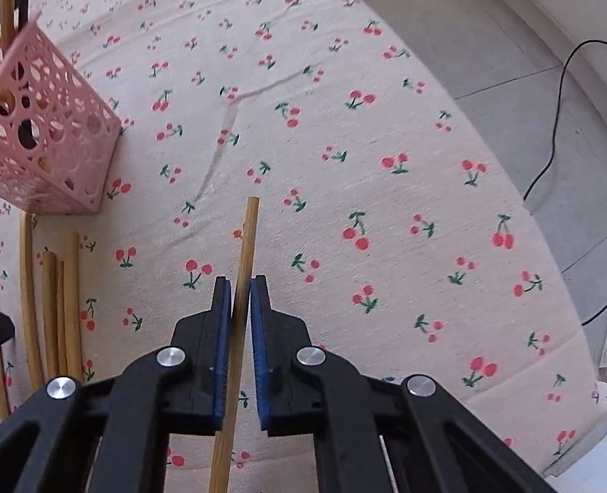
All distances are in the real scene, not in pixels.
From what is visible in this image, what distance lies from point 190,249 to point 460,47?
0.580 meters

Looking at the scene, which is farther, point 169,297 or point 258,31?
point 258,31

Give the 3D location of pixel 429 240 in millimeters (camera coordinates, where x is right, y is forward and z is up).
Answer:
(60, 162, 2)

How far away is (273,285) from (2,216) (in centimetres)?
21.5

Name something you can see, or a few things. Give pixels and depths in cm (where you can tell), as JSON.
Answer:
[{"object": "black cable", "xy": [549, 155]}, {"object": "pink perforated holder", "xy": [34, 144], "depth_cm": 12.8}]

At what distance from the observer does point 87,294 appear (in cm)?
17.2

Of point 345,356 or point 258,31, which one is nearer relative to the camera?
point 345,356

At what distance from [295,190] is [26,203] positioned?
0.167 m

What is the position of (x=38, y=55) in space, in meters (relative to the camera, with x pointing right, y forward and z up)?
(-0.127, 0.117, 0.092)

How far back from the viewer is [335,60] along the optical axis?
197mm

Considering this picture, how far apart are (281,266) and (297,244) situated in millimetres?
13

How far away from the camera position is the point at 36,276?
0.180 meters

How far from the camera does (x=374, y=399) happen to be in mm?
73

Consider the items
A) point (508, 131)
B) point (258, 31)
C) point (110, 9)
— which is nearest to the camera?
point (258, 31)

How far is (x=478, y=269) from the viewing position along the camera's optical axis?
0.509ft

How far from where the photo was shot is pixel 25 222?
0.184 m

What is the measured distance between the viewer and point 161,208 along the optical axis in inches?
7.14

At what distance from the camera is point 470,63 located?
49.0cm
